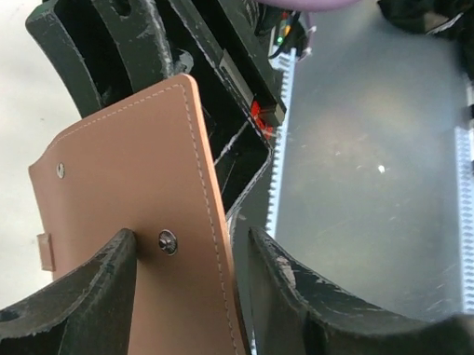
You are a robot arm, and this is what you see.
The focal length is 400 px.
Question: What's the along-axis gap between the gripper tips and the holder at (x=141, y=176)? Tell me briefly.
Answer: Looking down the gripper's axis, the fingertips are behind the holder at (x=141, y=176) by 1.1 cm.

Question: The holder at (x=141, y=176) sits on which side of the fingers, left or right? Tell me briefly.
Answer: With respect to the fingers, the holder at (x=141, y=176) is located on the left.

